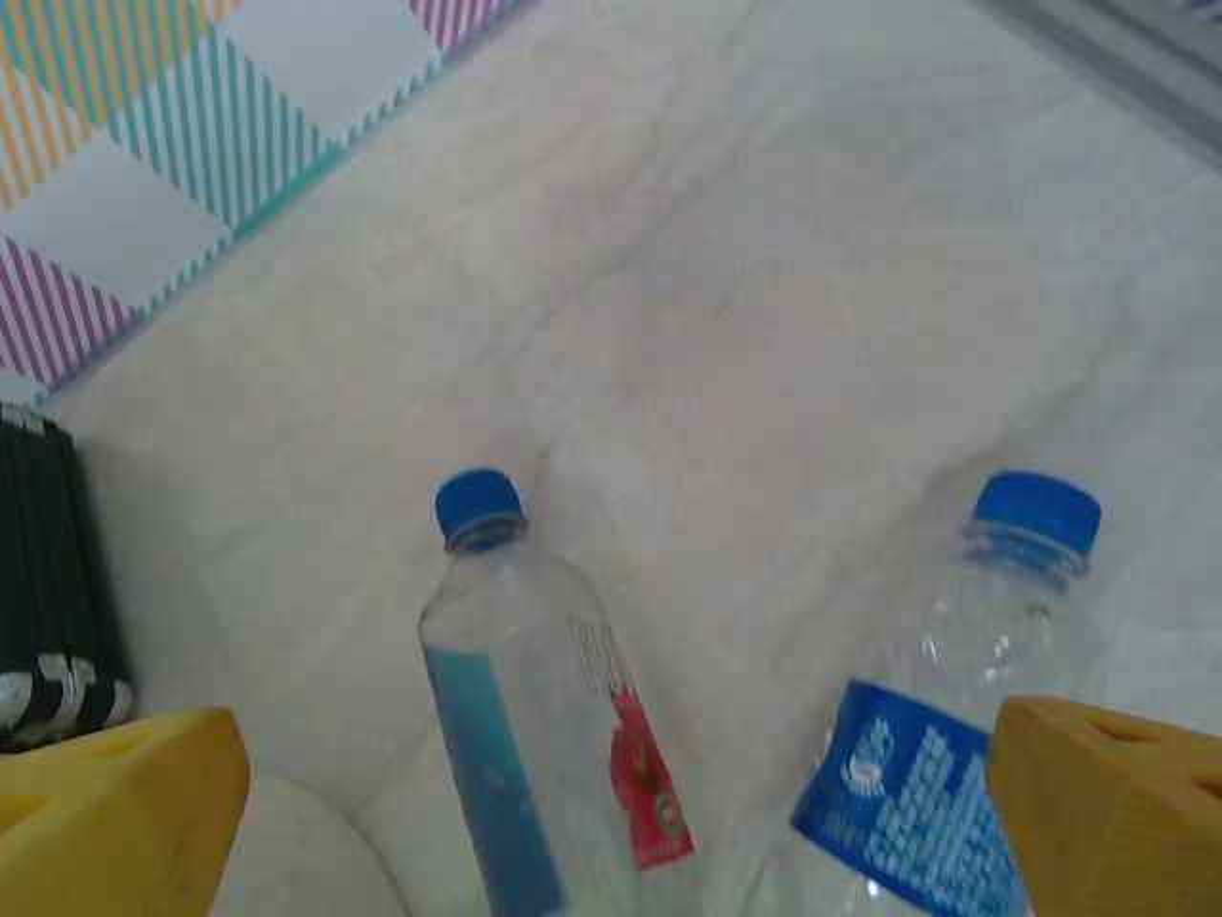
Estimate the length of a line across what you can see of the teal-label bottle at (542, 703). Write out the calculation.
Physical span ≈ 6.3 cm
Edge pixels: (441, 732), (632, 679)
Span in the image = √((632 - 441)² + (732 - 679)²) = 198 px
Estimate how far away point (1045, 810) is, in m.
0.08
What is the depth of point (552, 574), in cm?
24.4
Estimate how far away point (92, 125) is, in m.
0.41
